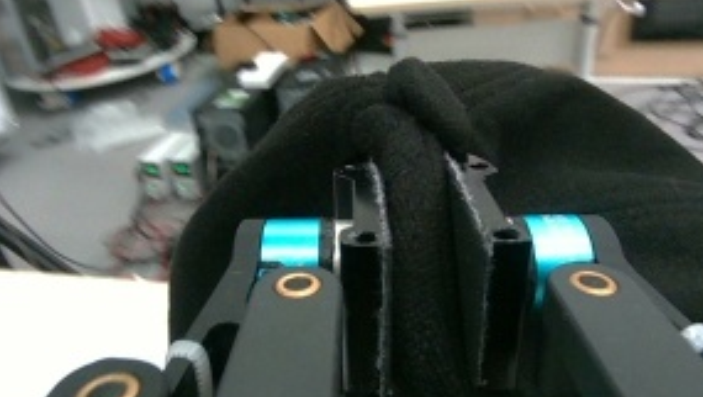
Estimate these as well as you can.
> Which of the surface at 72,77 and the surface at 13,119 is at the front, depth-wise? Return JSON.
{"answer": "surface at 13,119"}
> For the log: distance between the surface at 275,228 and the surface at 13,119? (Unit: m) Return JSON.
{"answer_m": 2.55}
> Tell me the distance from the camera to the surface at 275,228. (Unit: m) Return JSON.
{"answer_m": 0.09}
> Quick one: depth of the surface at 122,237? (Unit: m) Return JSON.
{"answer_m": 1.67}
> the depth at the surface at 694,99? (Unit: m) Return JSON.
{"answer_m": 2.06}
> What is the depth value of the surface at 18,343? (Unit: m) Return JSON.
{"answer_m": 0.43}
> The surface at 119,154 — depth? (Unit: m) Return JSON.
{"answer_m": 2.18}
> Please compute the straight-line distance between the surface at 72,77 and the surface at 119,154. (Unit: m) Return JSON.
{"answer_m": 0.75}
